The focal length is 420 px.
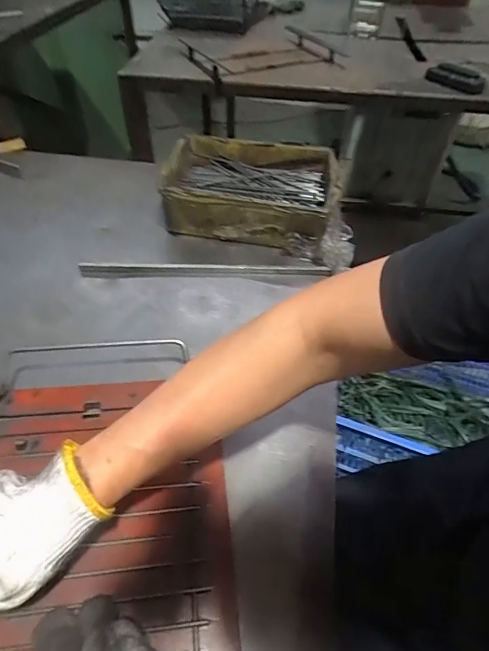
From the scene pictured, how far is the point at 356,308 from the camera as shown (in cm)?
27.6

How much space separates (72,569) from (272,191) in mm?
517

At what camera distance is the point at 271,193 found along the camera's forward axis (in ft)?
1.995

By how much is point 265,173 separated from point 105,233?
26.1 centimetres

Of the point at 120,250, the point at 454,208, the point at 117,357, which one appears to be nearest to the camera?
the point at 117,357

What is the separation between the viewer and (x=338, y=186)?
585mm

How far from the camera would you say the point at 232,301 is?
0.538 meters

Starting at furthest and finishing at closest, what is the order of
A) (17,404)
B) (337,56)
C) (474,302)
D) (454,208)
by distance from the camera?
(454,208), (337,56), (17,404), (474,302)

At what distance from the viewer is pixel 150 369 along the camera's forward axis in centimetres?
47.1

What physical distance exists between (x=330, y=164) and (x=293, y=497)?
1.757 feet

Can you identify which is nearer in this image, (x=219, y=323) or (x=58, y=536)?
(x=58, y=536)

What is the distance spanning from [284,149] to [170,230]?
0.221 m

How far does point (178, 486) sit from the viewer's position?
14.49 inches

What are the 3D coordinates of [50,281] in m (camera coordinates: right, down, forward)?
(-0.258, -0.058, 0.555)

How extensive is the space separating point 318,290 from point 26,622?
0.316 metres

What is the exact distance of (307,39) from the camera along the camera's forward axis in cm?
99.9

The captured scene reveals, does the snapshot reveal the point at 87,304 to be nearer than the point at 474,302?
No

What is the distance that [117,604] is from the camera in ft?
1.010

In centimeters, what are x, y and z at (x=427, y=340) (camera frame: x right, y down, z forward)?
(11.1, 0.9, 25.5)

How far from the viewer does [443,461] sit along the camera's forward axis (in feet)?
1.524

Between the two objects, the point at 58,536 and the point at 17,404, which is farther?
the point at 17,404

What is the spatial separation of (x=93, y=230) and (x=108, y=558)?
18.02 inches

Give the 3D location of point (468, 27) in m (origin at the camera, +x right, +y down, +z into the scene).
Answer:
(0.539, -0.717, 1.007)
